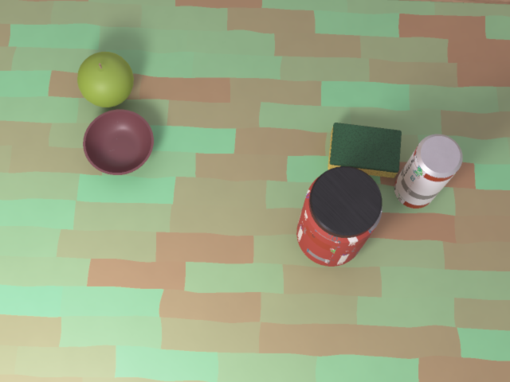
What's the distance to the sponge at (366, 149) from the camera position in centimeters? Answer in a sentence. The sponge at (366, 149) appears at a camera distance of 96 centimeters.
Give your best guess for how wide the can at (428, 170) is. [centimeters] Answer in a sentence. Measured across, the can at (428, 170) comes to 5 centimeters.
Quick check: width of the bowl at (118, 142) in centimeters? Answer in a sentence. In reality, the bowl at (118, 142) is 9 centimeters wide.
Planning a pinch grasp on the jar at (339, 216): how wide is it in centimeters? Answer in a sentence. To grasp the jar at (339, 216), the gripper must open about 8 centimeters.
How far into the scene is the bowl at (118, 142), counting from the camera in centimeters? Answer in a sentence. In this image, the depth of the bowl at (118, 142) is roughly 98 centimeters.
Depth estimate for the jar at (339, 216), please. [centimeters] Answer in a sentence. The distance between the lens and the jar at (339, 216) is 80 centimeters.
